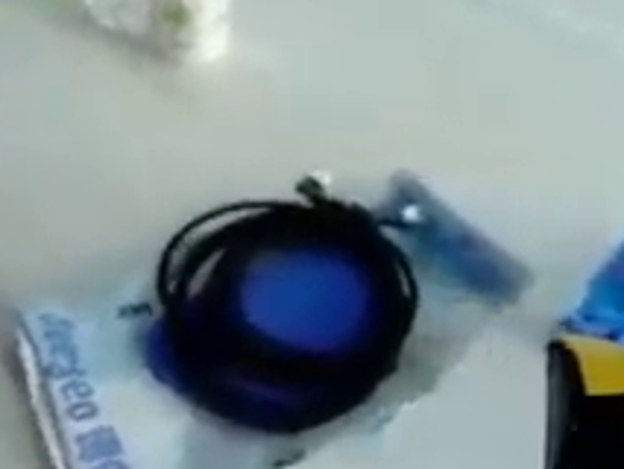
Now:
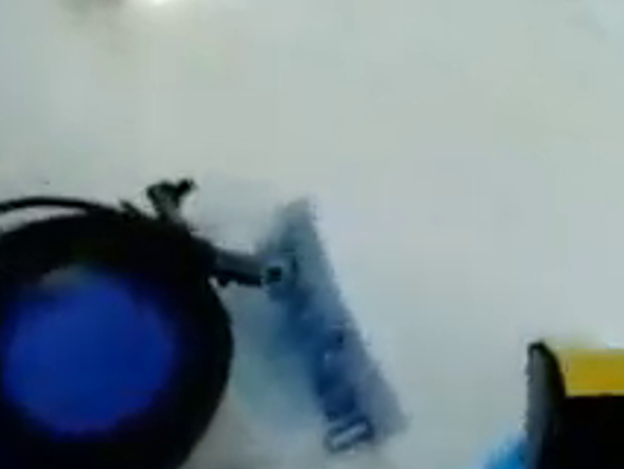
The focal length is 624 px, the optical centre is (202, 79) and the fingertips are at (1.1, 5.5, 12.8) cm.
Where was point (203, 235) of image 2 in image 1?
[353, 205]
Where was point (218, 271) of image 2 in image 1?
[377, 222]
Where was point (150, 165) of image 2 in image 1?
[275, 176]
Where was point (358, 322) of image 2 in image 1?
[480, 229]
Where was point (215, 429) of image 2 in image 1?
[415, 322]
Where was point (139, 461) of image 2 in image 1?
[373, 360]
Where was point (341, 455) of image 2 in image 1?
[498, 307]
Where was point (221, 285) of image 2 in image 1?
[384, 231]
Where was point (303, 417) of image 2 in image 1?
[464, 295]
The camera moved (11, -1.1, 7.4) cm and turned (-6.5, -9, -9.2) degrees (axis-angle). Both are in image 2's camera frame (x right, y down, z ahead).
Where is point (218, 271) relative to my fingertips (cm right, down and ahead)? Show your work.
Match in image 1: (377, 222)
Lens distortion: small
With the camera's turn undone = (377, 222) rotated by (6.5, 9, 9.2) degrees = (462, 190)
Parallax in x = 462 − 218 = 244 px
Pixels from centre = 462 − 202 = 260 px
Depth = (focal length × move right − pixels from centre × move ahead) ÷ parallax = (624 × 11 − 260 × 7.4) ÷ 244 = (6864 − 1924) ÷ 244 = 4940 ÷ 244 = 20.2 cm
Right of the camera ≈ 0.5 cm
Down from the camera ≈ 6.4 cm
Offset = (right, down, depth) − fingertips = (0.5, 6.4, 20.2) − (1.1, 5.5, 12.8) = (-0.6, 0.9, 7.4) cm
Between the fingers? no
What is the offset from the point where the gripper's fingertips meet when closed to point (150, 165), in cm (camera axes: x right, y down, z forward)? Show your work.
Match in image 1: (275, 176)
Lens distortion: small
With the camera's turn undone = (275, 176) rotated by (6.5, 9, 9.2) degrees = (364, 125)
Parallax in x = 364 − 150 = 214 px
Pixels from centre = 364 − 202 = 162 px
Depth = (focal length × move right − pixels from centre × move ahead) ÷ parallax = (624 × 11 − 162 × 7.4) ÷ 214 = (6864 − 1198.8) ÷ 214 = 5665.2 ÷ 214 = 26.5 cm
Right of the camera = (x − centre x) × depth ÷ focal length = (150 − 202) × 26.5 ÷ 624 = -2.2 cm
Down from the camera = (y − centre y) × depth ÷ focal length = (165 − 79) × 26.5 ÷ 624 = 3.7 cm
Offset = (right, down, depth) − fingertips = (-2.2, 3.7, 26.5) − (1.1, 5.5, 12.8) = (-3.3, -1.8, 13.7) cm
Between the fingers? no
